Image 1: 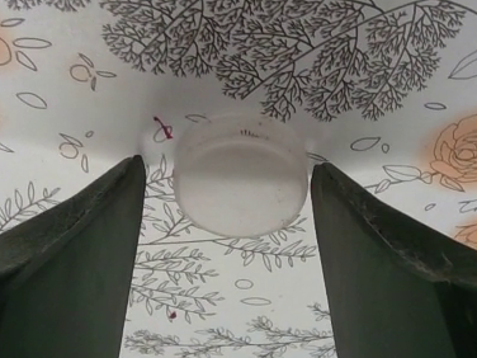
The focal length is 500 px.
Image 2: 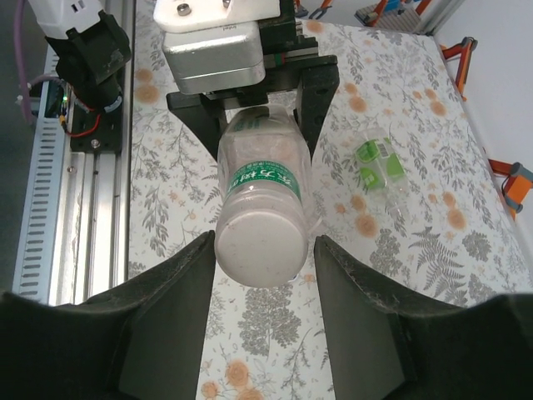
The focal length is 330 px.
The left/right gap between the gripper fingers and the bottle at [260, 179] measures 0.2 centimetres left.
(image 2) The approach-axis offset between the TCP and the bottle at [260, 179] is 2.6 centimetres.
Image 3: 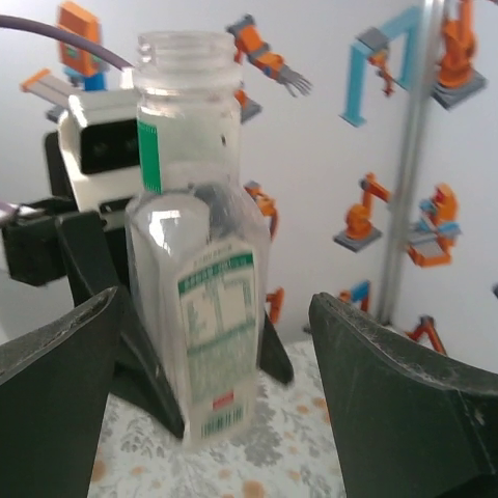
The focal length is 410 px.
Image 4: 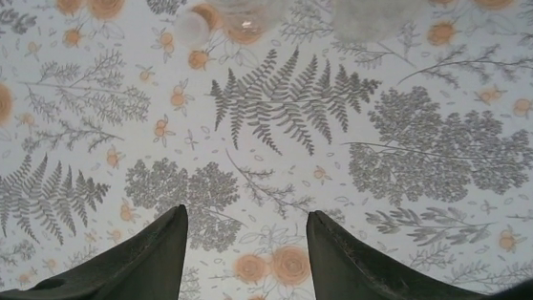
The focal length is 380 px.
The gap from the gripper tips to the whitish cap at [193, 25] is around 26.8 centimetres.
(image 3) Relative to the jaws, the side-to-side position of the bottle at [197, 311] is 0.8 centimetres left.
